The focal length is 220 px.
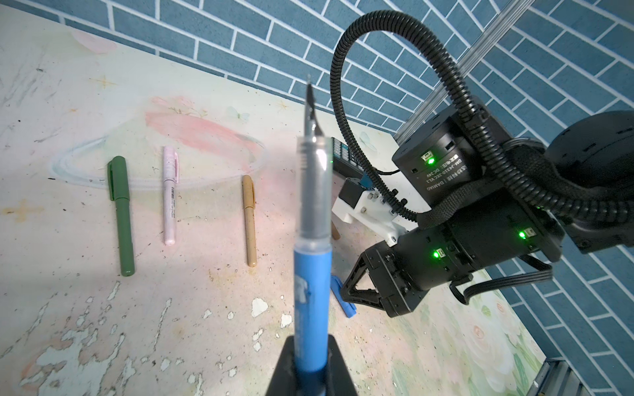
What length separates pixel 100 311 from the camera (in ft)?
0.628

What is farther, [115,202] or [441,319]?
[441,319]

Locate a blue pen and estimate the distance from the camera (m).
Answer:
[311,274], 0.064 m

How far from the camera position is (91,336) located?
181 mm

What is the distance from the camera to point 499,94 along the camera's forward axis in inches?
24.28

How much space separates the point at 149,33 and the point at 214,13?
0.118 m

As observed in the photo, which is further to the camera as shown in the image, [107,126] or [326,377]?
[107,126]

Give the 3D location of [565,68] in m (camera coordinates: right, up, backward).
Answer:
(0.595, 0.323, -0.519)

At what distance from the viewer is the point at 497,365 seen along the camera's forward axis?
404 mm

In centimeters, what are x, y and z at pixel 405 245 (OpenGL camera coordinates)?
(9.1, -2.5, -20.7)

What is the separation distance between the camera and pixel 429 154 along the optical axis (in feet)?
0.482

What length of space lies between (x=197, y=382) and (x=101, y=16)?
1.710ft

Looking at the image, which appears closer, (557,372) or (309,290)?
(309,290)

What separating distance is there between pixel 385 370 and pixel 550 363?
21.17 inches

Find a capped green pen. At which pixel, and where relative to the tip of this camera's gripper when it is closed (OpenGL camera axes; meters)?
[121,213], offset (-0.196, 0.055, -0.140)

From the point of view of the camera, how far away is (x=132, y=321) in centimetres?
19.8

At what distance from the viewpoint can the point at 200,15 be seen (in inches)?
15.55

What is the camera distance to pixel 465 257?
17.2cm

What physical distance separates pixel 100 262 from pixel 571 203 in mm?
352
